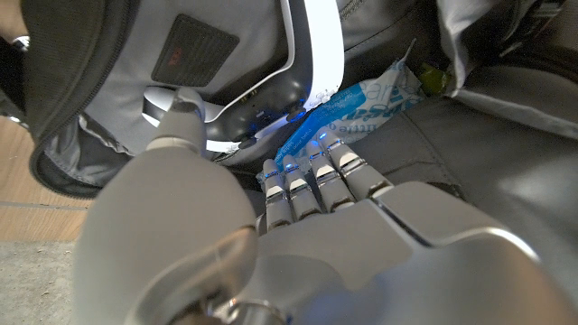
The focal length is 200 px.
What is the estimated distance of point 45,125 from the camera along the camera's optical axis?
0.400 feet

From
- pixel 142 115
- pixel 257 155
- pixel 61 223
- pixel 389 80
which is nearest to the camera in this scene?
pixel 142 115

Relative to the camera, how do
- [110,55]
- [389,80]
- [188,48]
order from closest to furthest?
1. [110,55]
2. [188,48]
3. [389,80]

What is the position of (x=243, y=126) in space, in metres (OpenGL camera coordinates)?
(-0.036, 0.033, -0.175)

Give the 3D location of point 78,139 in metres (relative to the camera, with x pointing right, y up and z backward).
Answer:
(-0.162, 0.020, -0.158)

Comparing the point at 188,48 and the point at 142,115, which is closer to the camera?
the point at 188,48

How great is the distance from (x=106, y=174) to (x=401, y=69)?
0.291m

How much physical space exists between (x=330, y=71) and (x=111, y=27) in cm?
12.8

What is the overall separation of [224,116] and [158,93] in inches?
2.01

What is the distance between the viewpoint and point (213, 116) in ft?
0.590

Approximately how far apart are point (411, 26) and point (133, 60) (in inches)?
9.01

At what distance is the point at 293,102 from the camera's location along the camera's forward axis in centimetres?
15.8

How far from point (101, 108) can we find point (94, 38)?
3.04 inches

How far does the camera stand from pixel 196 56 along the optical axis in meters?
0.148

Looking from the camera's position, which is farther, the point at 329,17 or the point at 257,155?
the point at 257,155

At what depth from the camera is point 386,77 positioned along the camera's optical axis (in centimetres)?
20.0

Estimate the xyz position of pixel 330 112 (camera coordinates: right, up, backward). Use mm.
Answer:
(51, 56, -223)

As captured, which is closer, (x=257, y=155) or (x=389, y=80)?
(x=389, y=80)

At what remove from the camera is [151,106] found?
156 mm

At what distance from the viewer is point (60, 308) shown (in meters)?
0.472

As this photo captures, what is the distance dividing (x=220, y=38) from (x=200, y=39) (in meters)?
0.014

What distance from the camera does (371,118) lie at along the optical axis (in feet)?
0.726

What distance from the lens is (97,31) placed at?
9.9cm
